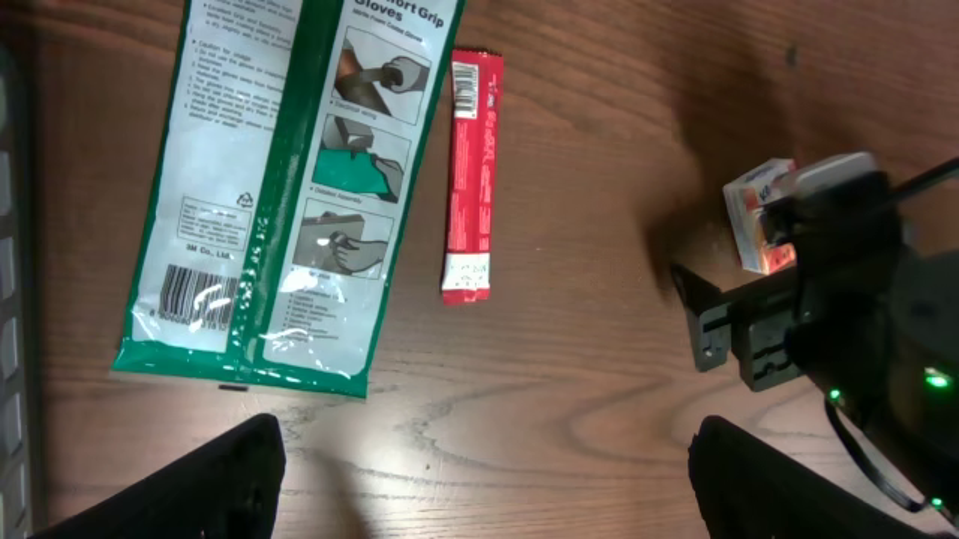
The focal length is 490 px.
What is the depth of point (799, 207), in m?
0.238
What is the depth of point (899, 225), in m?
0.245
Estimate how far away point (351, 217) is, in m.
0.279
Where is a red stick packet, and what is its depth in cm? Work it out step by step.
Pixel: (477, 65)
Endpoints: (468, 300), (478, 51)
Span in the image = √((478 - 468)² + (300 - 51)²) = 249 px
Physical span ≈ 15.5 cm
Depth = focal length · physical span / span in the image = 490 · 15.5 / 249 = 30.5 cm
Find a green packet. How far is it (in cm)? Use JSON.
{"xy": [285, 178], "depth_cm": 26.5}
